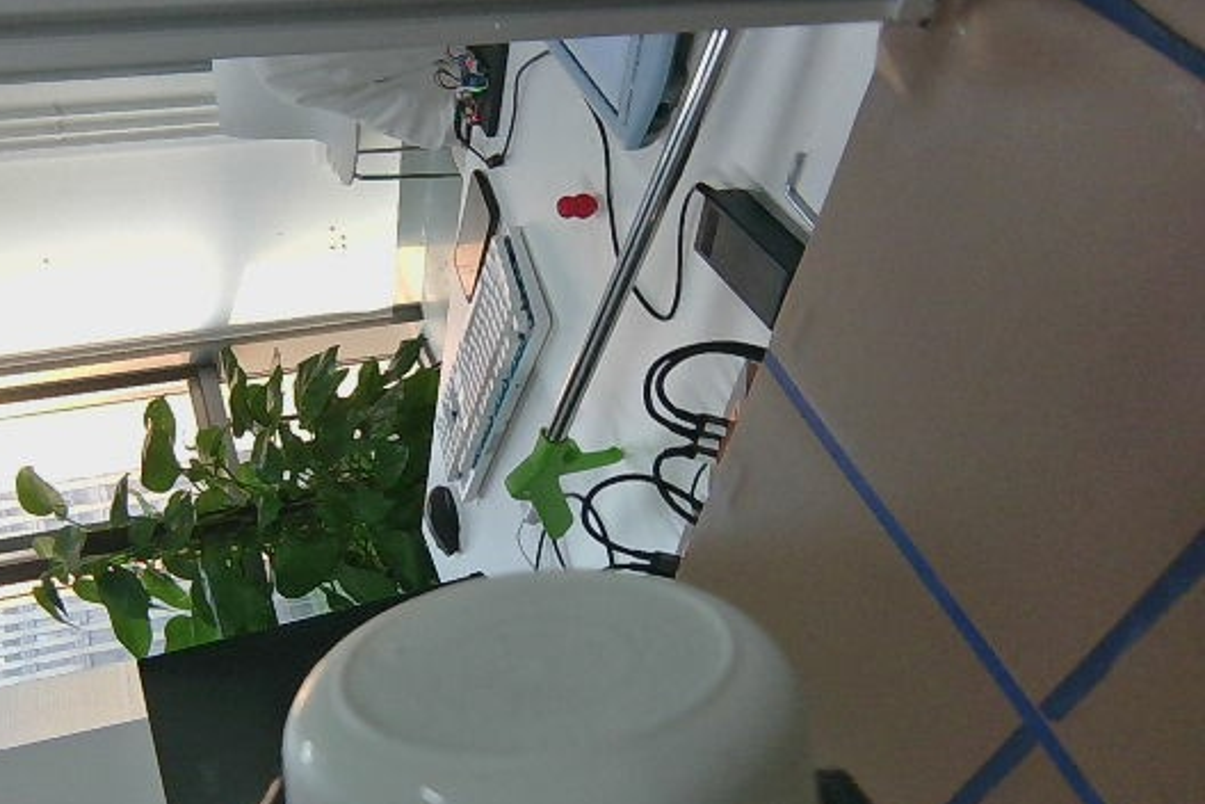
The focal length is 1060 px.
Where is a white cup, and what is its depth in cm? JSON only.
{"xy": [548, 773], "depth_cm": 9.8}
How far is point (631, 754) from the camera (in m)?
0.101
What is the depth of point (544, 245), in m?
1.070
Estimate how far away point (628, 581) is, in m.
0.130
